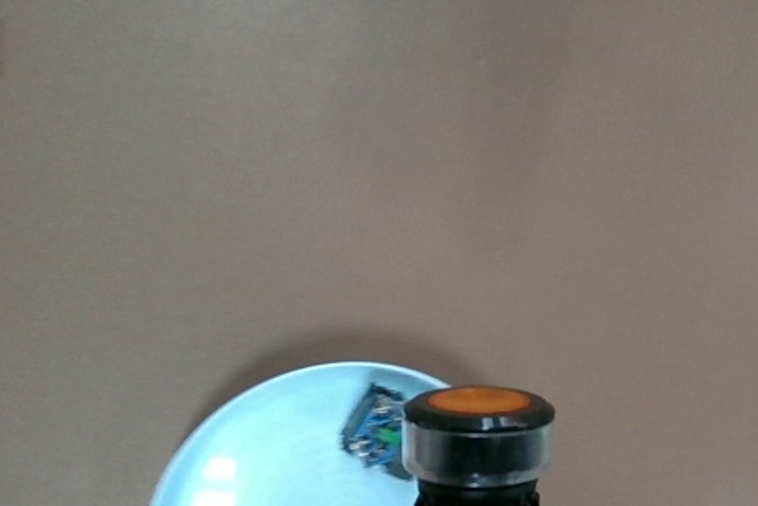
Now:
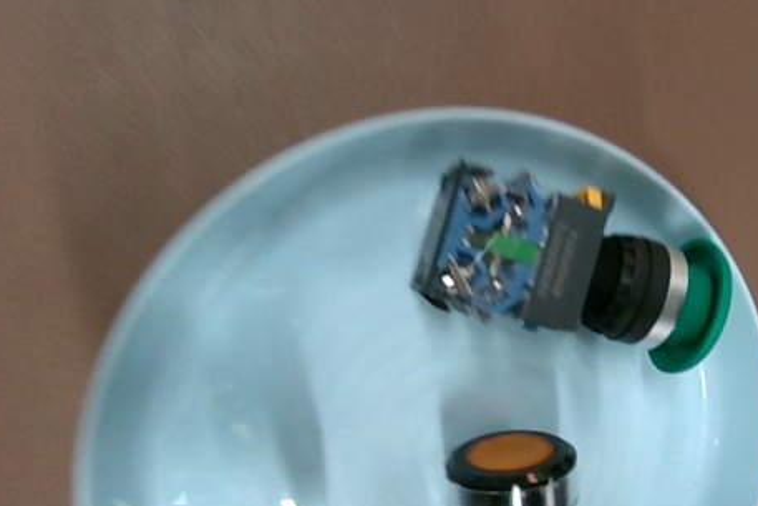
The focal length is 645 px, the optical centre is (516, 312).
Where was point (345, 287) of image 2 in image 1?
[307, 427]
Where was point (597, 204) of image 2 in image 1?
hidden
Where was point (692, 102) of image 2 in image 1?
[521, 367]
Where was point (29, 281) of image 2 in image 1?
[156, 392]
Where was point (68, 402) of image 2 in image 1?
[155, 452]
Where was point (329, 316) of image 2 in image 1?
[295, 439]
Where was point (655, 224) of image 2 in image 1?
hidden
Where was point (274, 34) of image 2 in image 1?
[307, 300]
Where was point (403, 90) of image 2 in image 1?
[364, 336]
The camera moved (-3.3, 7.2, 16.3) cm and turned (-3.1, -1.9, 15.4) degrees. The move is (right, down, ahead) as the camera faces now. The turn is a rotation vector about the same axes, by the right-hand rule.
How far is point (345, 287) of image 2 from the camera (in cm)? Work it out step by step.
Match in image 1: (307, 427)
Lens distortion: small
With the camera's turn undone = (307, 427) rotated by (3.1, 1.9, -15.4) degrees = (365, 438)
Shift in y = 438 - 287 = 151 px
Pixels from centre = 438 - 312 = 126 px
Depth = (focal length × move down - pixels from centre × move ahead) / shift = (645 × 7.2 - 126 × 16.3) / 151 = (4644 - 2053.8) / 151 = 2590.2 / 151 = 17.2 cm
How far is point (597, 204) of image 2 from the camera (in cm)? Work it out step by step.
Match in image 1: hidden, so can't triangulate
Estimated depth ≈ 16.1 cm
